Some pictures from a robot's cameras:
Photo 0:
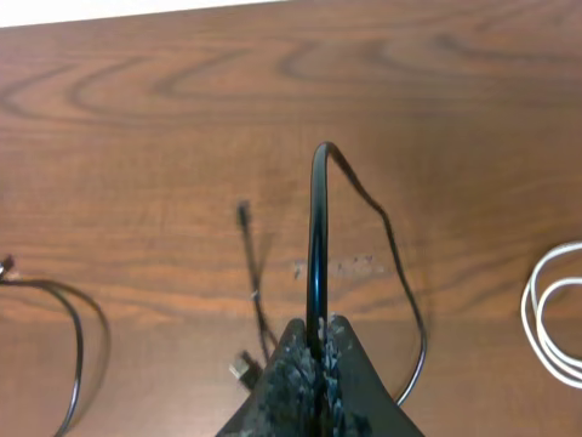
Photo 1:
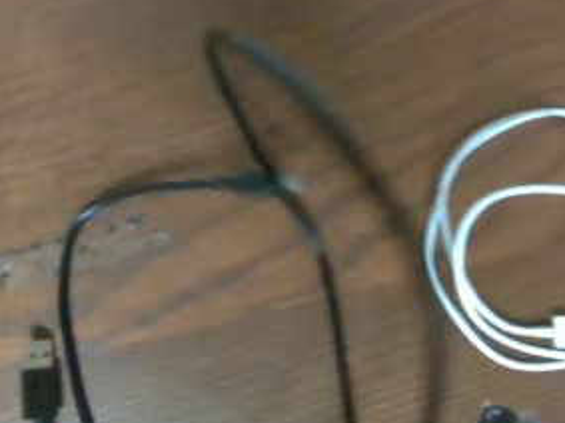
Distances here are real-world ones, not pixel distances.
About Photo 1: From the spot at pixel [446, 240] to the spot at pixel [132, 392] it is 15.6 cm.
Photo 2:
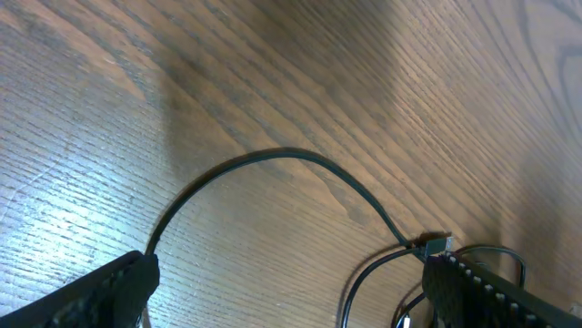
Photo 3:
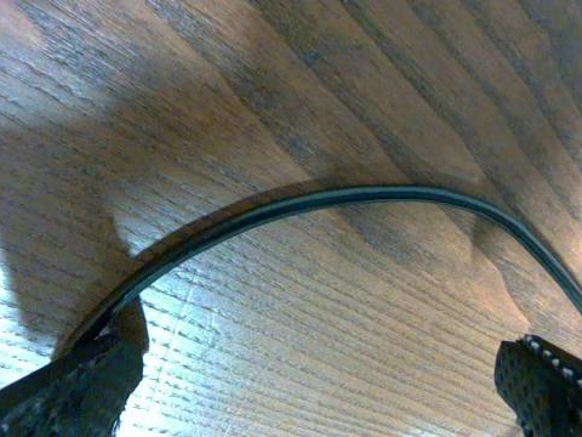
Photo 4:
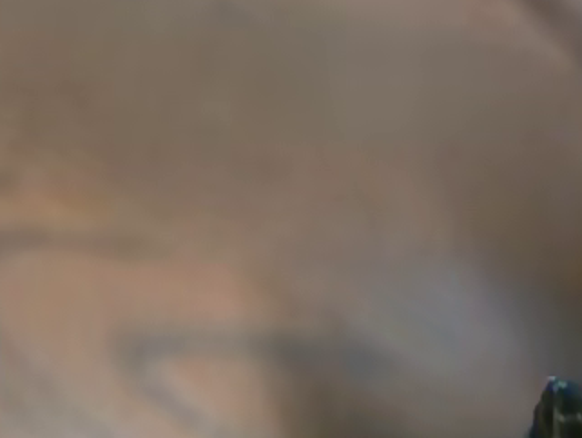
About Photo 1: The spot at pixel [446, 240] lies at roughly 30.0 cm from the camera.
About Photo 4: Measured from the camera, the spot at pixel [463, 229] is 26.4 cm away.
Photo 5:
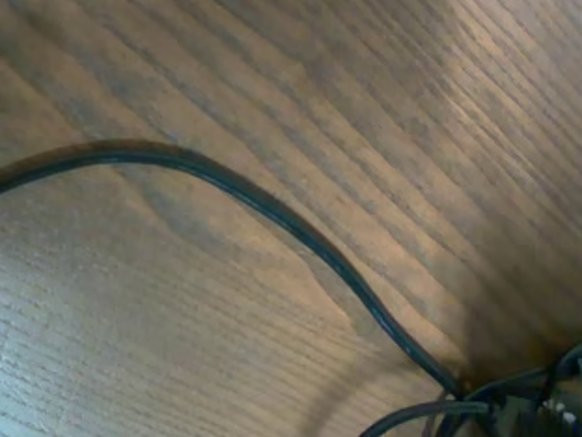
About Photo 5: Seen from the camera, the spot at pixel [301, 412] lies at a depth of 23.1 cm.
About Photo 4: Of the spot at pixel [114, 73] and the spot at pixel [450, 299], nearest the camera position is the spot at pixel [450, 299].
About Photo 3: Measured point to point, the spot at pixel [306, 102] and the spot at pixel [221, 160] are 2.3 cm apart.
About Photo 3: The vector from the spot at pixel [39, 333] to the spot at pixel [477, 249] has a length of 11.9 cm.
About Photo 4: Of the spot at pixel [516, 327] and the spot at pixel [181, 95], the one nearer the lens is the spot at pixel [516, 327].
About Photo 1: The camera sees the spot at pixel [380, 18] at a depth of 31.6 cm.
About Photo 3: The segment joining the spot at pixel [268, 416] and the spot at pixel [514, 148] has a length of 10.8 cm.
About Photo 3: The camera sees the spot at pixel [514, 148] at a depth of 10.6 cm.
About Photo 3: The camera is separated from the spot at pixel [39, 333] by 9.6 cm.
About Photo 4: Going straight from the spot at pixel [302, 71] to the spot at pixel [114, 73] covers 10.1 cm.
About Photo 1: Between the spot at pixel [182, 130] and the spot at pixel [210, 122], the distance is 1.3 cm.
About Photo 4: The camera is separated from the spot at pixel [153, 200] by 27.3 cm.
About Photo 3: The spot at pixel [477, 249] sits 11.6 cm from the camera.
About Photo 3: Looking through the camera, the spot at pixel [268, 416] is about 12.2 cm away.
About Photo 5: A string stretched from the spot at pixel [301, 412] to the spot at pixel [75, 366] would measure 8.8 cm.
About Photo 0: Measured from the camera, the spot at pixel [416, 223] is 34.9 cm away.
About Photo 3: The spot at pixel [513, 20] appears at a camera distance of 9.2 cm.
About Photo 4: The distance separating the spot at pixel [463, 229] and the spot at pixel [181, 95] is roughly 15.4 cm.
